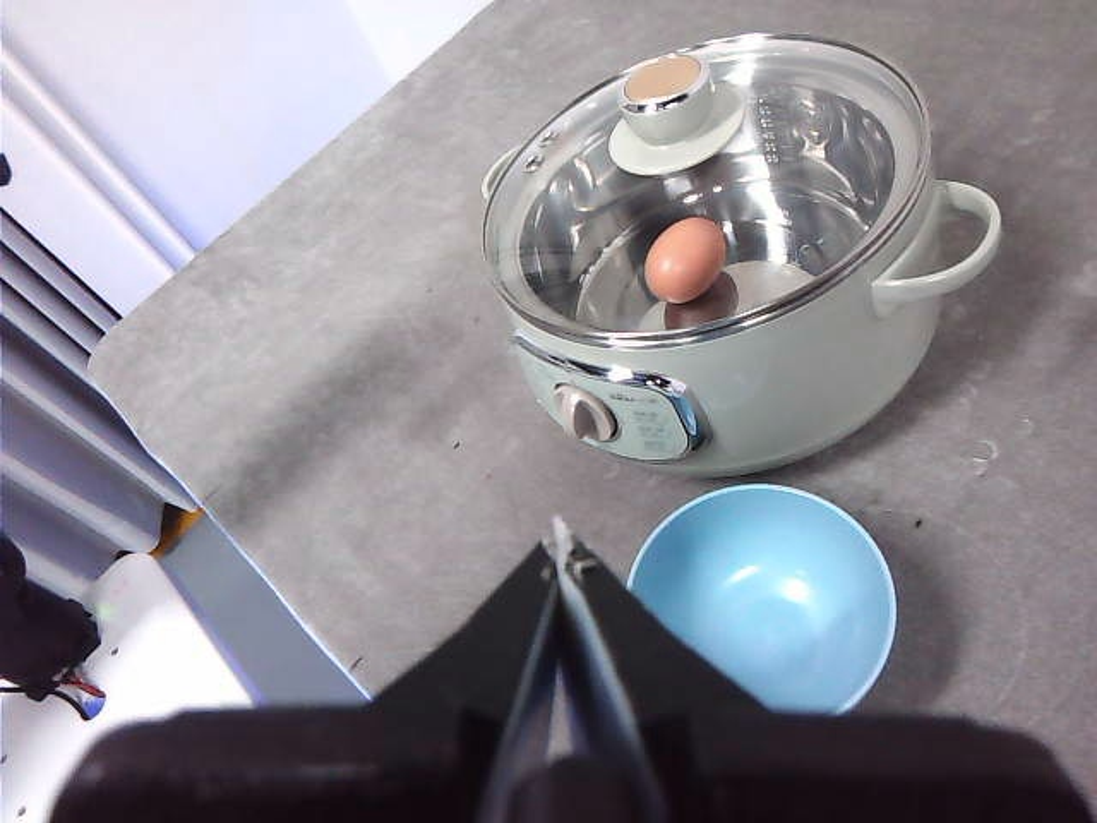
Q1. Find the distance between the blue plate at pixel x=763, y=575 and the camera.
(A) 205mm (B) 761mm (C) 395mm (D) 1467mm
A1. C

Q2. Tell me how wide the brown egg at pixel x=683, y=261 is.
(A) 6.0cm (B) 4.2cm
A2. B

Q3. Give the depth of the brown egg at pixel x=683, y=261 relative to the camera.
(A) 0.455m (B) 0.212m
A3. A

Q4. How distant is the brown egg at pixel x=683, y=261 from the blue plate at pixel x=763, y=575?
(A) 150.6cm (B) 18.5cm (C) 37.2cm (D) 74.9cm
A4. B

